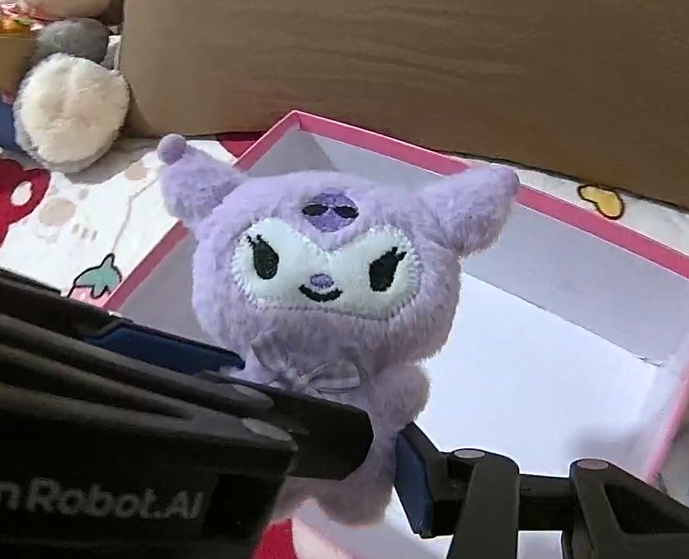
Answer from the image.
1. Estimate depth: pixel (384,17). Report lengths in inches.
14.9 inches
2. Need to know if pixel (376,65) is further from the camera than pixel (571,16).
Yes
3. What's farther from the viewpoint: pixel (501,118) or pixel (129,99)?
Pixel (129,99)
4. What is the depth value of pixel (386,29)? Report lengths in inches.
15.1 inches
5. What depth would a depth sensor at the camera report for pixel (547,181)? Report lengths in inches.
16.0 inches
